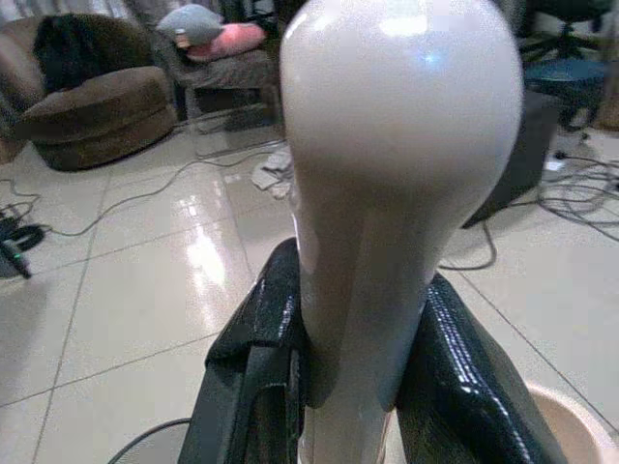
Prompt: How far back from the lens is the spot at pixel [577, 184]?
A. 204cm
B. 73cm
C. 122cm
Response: C. 122cm

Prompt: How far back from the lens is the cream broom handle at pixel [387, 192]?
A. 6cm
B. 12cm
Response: A. 6cm

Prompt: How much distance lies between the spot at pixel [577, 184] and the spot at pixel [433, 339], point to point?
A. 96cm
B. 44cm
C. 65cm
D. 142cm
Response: D. 142cm

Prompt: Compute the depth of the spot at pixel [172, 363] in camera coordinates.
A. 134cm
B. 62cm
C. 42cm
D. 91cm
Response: D. 91cm

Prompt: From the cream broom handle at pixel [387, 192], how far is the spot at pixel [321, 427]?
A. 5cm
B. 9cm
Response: A. 5cm

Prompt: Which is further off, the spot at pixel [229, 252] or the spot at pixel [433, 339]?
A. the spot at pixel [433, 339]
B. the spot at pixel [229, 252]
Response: B. the spot at pixel [229, 252]

